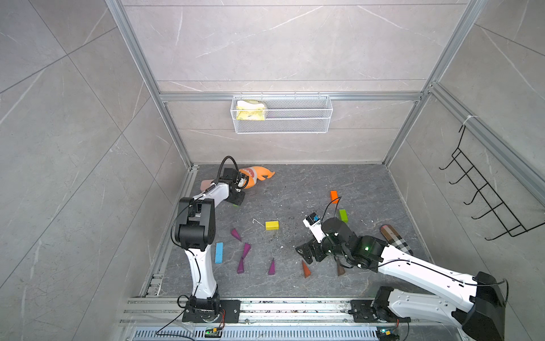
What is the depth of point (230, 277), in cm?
83.1
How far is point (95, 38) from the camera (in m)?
0.64
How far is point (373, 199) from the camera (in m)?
1.07
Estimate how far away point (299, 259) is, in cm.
87.1
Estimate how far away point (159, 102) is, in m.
0.94
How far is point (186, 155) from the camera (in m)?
1.20
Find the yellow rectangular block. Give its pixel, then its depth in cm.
(274, 225), 95.1 cm
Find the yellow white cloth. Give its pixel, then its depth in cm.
(246, 110), 88.4 cm
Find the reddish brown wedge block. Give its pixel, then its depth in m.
(307, 272), 0.824 m
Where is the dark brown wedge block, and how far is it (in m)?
(341, 270), 0.820 m
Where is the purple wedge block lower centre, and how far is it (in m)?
(272, 269), 0.832 m
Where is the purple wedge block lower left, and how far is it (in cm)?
(240, 269), 82.7 cm
